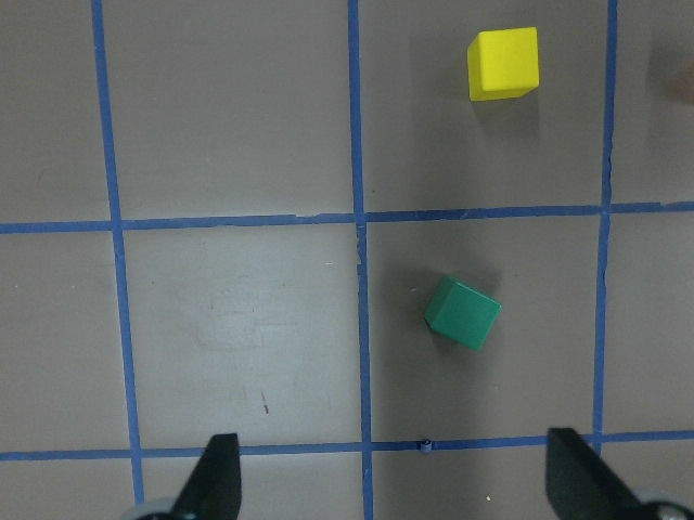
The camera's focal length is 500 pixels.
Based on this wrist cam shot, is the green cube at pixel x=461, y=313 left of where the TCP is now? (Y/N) N
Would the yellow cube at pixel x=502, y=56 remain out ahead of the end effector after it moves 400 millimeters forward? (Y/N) N
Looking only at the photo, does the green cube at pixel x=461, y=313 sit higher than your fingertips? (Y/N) Y
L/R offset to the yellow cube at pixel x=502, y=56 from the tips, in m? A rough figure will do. right 0.12 meters
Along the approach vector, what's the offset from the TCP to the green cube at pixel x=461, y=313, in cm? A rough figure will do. 29 centimeters
